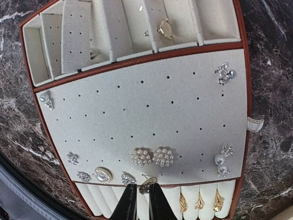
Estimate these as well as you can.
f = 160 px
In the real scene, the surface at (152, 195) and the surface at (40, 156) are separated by 16.4 centimeters, point to point.
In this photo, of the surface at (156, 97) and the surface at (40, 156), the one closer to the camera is the surface at (156, 97).
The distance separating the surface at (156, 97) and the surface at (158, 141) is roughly 2.7 centimeters.
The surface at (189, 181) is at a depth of 10.2 centimeters.
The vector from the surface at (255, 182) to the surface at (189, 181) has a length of 8.5 centimeters.
